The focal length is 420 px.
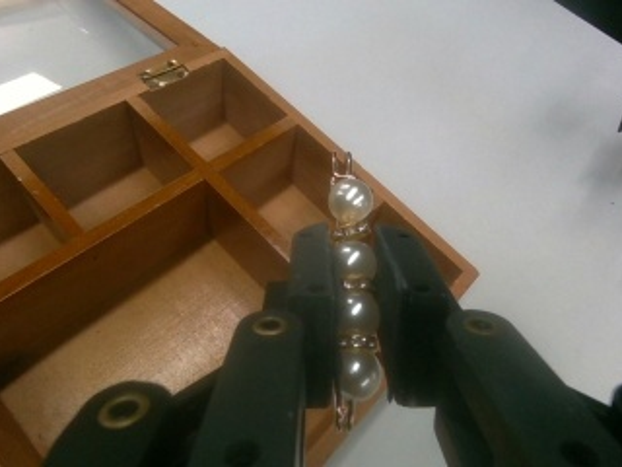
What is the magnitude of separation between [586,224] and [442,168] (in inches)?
4.67

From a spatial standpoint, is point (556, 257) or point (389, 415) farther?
point (556, 257)

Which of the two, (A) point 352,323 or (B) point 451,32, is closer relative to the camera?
(A) point 352,323

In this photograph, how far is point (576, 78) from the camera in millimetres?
413

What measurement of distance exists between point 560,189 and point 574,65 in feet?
0.597

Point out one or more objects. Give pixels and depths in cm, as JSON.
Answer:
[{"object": "pearl clip", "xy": [352, 263], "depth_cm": 9.8}]

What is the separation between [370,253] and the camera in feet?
0.329

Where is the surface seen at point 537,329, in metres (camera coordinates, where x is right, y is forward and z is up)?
(0.141, 0.261, -0.060)

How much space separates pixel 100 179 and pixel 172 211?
0.225ft

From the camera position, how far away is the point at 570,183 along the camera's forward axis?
1.102 ft

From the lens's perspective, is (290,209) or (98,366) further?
(290,209)

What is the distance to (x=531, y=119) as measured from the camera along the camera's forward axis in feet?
1.197

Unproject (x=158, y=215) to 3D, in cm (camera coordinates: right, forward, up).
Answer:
(-7.0, 19.2, 0.8)

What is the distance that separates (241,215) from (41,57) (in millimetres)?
200

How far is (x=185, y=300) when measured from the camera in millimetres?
219

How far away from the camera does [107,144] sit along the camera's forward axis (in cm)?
22.5

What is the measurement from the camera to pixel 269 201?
26.1cm

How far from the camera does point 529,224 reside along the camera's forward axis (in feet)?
0.998
